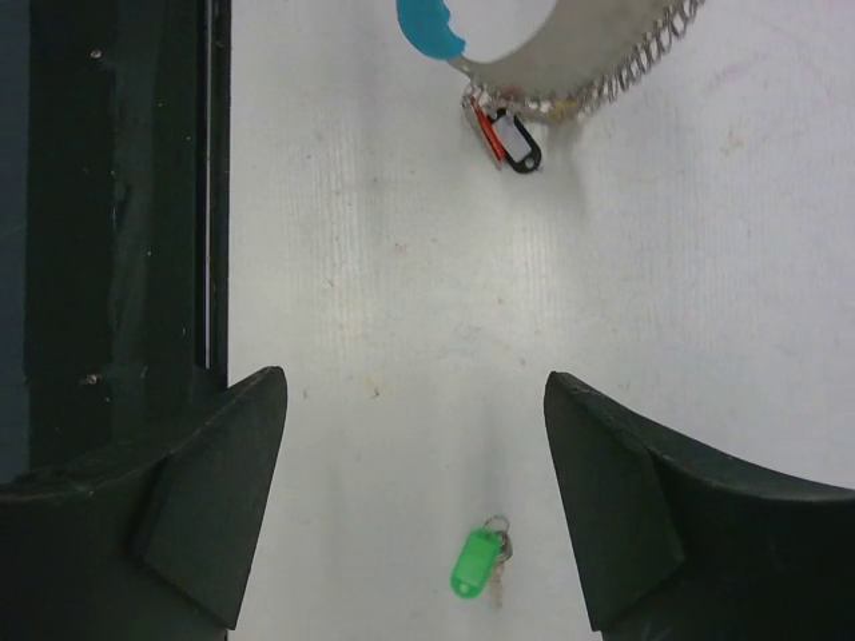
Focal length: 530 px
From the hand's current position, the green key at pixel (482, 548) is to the right.
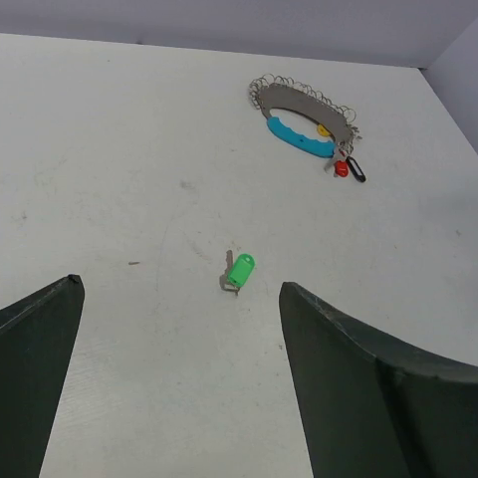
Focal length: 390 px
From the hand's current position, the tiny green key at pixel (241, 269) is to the right.
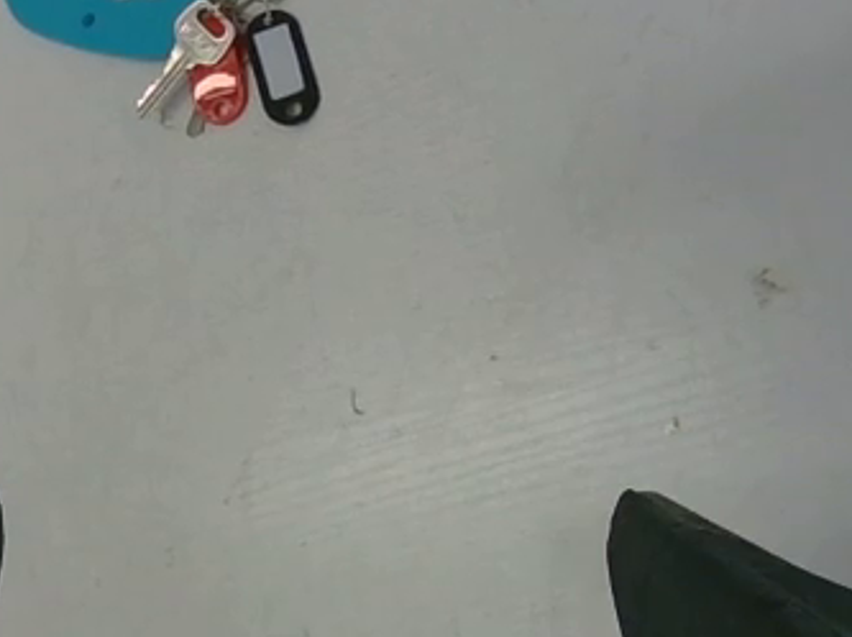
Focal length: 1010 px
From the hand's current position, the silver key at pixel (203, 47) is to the left.
